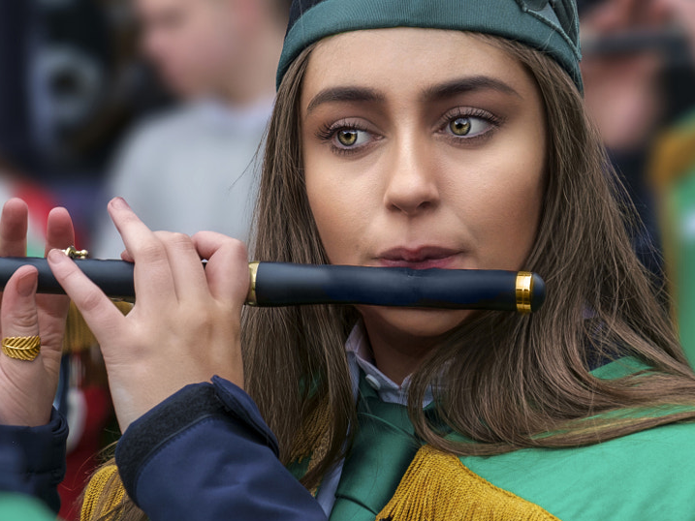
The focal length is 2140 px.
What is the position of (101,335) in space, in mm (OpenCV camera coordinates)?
(-365, 112, 3174)

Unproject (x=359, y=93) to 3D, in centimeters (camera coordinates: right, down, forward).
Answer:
(2, -29, 368)

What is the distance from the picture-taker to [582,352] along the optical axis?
3722 millimetres

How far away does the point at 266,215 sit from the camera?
437 centimetres

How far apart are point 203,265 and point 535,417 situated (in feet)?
1.96

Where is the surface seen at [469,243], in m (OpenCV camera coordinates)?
(0.20, -0.03, 3.53)

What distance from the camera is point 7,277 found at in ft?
11.9

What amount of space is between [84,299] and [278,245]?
110cm

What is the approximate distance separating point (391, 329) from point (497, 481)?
0.65 metres

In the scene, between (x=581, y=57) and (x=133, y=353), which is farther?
(x=581, y=57)

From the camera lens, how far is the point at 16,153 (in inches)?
371

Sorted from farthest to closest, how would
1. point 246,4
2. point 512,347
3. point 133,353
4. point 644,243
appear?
point 246,4 → point 644,243 → point 512,347 → point 133,353

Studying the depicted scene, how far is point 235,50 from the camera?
9.23 meters

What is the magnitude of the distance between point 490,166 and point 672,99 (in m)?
6.27

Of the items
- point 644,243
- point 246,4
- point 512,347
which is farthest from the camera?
point 246,4

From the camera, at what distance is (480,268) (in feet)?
11.6

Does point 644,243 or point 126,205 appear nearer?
point 126,205

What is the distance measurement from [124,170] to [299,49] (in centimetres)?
574

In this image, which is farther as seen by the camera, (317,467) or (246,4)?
(246,4)

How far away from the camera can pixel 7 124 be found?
943 centimetres

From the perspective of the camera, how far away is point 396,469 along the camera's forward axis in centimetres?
370

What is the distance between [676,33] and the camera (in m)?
9.48

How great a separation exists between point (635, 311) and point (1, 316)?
1151mm
